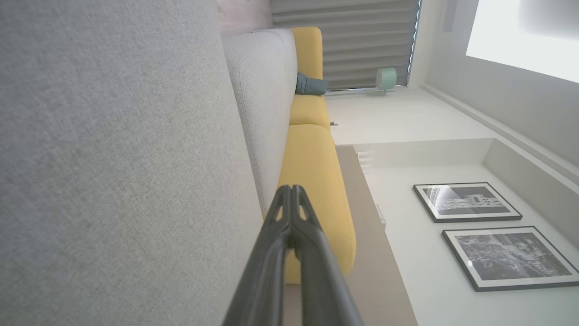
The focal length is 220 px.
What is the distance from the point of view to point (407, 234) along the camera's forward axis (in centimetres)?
149.8

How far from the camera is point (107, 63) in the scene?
13.9 centimetres

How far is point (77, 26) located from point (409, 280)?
60.32 inches

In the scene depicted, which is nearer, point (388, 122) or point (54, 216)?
point (54, 216)

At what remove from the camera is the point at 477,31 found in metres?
2.290

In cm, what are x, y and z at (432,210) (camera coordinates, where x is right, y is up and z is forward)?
(106.1, -28.3, 161.6)

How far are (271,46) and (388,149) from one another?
151.5cm

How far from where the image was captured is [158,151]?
183 mm

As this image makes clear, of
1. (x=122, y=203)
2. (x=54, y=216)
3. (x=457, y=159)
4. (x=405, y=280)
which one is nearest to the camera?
(x=54, y=216)

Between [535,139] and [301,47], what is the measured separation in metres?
2.432

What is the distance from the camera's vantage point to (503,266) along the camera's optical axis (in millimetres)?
1194

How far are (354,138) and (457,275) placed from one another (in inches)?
53.56

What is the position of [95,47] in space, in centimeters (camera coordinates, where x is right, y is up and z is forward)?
(-12.0, 7.7, 13.0)

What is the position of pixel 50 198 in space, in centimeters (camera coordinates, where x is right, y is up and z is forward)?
(-12.2, -1.3, 10.7)

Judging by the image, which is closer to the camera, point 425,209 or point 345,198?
point 345,198

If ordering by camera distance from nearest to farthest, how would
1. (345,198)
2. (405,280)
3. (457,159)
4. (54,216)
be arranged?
(54,216), (345,198), (405,280), (457,159)

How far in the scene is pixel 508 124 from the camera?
2.028 m

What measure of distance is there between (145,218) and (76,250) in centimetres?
4.9

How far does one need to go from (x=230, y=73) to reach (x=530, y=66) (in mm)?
2609

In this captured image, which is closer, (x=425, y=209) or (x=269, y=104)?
(x=269, y=104)

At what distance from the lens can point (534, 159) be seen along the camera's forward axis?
159.4cm

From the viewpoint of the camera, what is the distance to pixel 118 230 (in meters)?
0.144

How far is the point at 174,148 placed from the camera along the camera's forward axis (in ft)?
0.665
